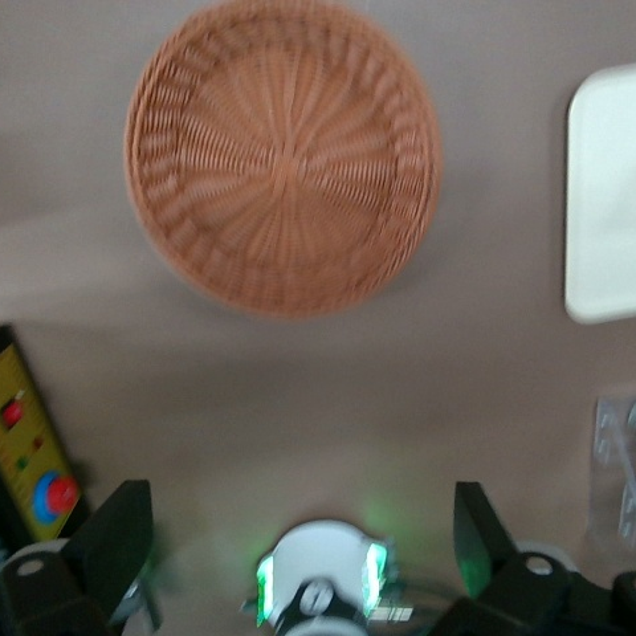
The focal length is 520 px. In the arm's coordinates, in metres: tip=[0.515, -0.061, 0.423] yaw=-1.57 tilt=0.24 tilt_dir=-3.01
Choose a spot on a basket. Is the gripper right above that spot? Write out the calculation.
Basket: at (284, 155)
Spot straight below the gripper: (318, 221)
Gap right in the image: about -0.032 m
Gap up in the image: about 0.067 m
Image right, in the arm's axes = (cos(yaw), sin(yaw)) = (cos(-1.57), sin(-1.57)) = (0.001, -1.000)
Image up, in the arm's axes = (-sin(yaw), cos(yaw)) = (1.000, 0.001)
Move = gap right * image right + gap up * image up = -0.032 * (0.001, -1.000) + 0.067 * (1.000, 0.001) = (0.067, 0.032) m
Target = tip + move = (0.515, -0.061) + (0.067, 0.032) = (0.582, -0.029) m
Distance to move = sqrt(0.067^2 + 0.032^2) = 0.074 m
Lined up (within 0.02 m)? 0.074 >= 0.02, so no
